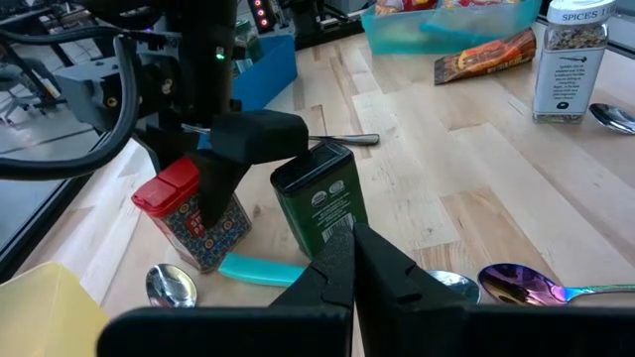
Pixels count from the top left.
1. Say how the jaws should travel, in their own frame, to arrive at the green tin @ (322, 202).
Left: 0.009 metres; down: 0.036 metres; forward: 0.112 metres
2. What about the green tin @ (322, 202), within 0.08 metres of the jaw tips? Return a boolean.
False
